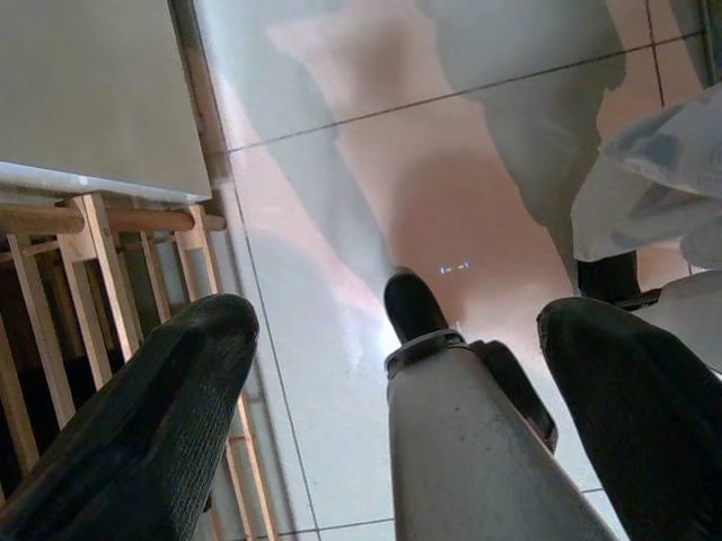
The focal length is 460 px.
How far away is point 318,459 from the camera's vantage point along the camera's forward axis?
0.668 metres

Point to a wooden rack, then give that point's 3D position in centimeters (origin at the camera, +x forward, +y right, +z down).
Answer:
(115, 278), at (37.5, -20.9, 0.7)

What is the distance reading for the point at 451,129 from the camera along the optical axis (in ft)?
2.034

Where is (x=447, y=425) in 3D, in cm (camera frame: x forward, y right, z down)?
(17.8, 3.2, 6.1)

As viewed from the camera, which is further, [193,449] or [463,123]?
[463,123]

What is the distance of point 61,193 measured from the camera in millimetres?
338

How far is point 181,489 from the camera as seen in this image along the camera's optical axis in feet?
0.226

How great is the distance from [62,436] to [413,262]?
23.26 inches

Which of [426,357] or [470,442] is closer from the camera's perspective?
[470,442]

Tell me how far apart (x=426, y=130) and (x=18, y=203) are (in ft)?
1.548

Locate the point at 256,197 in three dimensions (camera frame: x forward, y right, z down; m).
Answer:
(0.654, -0.157, -0.105)

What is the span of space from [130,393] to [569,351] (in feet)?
0.260

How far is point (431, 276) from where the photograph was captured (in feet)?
2.098

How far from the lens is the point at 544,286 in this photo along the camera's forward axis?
0.620 metres

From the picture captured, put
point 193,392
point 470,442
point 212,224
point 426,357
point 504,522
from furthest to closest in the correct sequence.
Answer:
point 212,224 → point 426,357 → point 470,442 → point 504,522 → point 193,392

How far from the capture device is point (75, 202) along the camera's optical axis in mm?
353

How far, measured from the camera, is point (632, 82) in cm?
59.1

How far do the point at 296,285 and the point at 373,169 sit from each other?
0.198m
